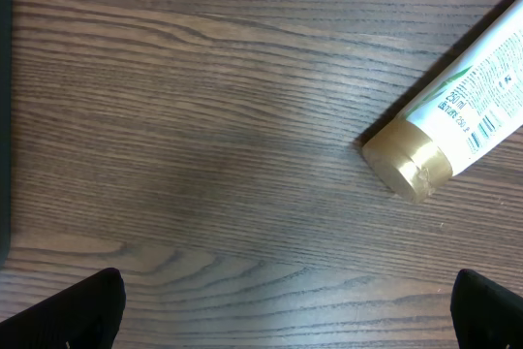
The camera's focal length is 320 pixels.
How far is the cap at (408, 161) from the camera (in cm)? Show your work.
Real size ≈ 4.4 cm
Endpoints: (381, 131), (434, 190)
Size in pixels = √((434 - 381)² + (190 - 131)²) = 79 px
Distance from the camera = focal length · real size / size in pixels = 320 · 4.4 / 79 = 17.8 cm
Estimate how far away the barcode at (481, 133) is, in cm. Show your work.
Real size ≈ 2.3 cm
Endpoints: (470, 148), (496, 116)
Size in pixels = √((496 - 470)² + (148 - 116)²) = 41 px
Distance from the camera = focal length · real size / size in pixels = 320 · 2.3 / 41 = 18.0 cm
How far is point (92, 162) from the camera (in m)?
0.223
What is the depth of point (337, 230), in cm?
22.6
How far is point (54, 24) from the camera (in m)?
0.209
